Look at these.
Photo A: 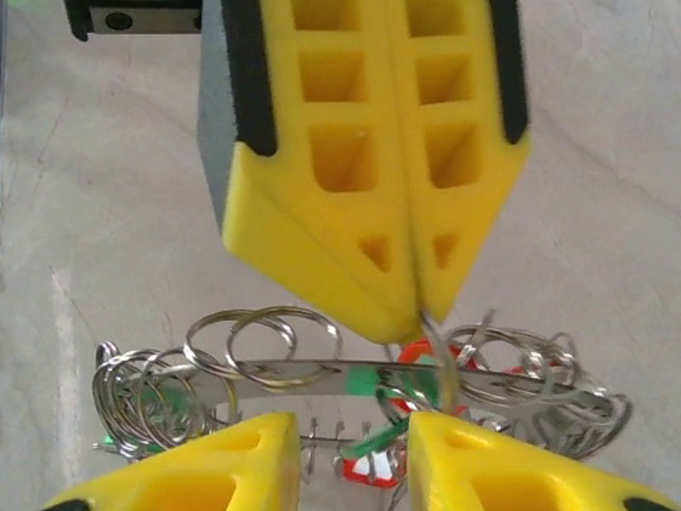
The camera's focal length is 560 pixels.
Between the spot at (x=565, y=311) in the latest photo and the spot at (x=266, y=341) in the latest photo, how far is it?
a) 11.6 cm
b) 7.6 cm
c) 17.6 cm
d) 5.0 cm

c) 17.6 cm

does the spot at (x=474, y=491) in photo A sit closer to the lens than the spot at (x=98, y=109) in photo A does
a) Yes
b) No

a) Yes

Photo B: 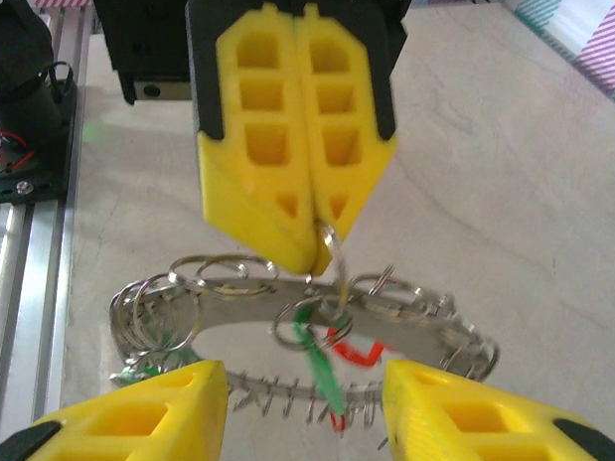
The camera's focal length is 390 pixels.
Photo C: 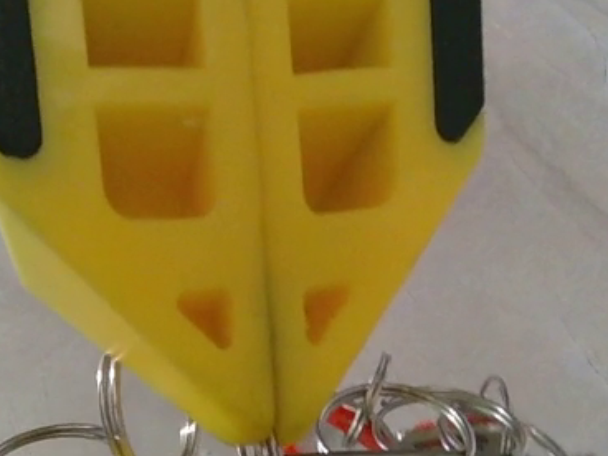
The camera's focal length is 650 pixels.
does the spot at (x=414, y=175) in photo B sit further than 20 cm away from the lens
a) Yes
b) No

a) Yes

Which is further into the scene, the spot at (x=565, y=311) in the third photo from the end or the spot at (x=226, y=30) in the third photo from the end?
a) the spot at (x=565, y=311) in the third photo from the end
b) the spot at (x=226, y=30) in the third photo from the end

a) the spot at (x=565, y=311) in the third photo from the end

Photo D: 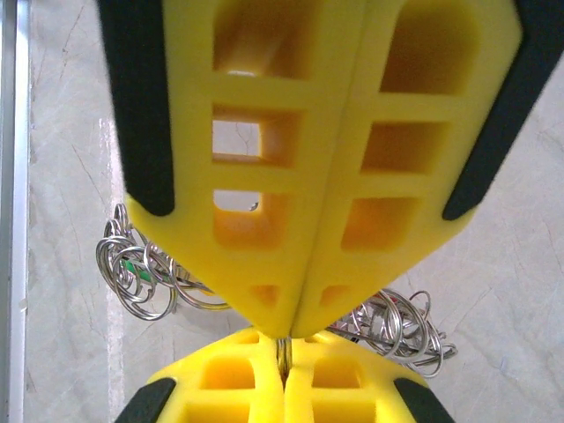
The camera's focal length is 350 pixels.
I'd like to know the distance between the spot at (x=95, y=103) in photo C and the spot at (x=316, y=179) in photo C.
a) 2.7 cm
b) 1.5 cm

a) 2.7 cm

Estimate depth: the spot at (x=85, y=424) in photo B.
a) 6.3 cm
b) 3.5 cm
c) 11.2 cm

a) 6.3 cm

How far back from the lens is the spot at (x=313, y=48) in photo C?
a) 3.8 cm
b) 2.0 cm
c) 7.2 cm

c) 7.2 cm

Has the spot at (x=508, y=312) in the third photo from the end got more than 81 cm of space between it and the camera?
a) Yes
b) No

b) No

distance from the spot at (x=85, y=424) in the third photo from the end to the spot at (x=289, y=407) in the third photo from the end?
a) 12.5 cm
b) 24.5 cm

b) 24.5 cm

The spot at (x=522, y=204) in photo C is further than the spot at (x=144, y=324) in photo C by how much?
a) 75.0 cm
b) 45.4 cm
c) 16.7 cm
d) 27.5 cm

d) 27.5 cm

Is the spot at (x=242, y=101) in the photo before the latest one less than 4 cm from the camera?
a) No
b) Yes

a) No

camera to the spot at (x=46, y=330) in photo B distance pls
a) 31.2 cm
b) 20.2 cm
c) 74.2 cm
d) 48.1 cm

a) 31.2 cm

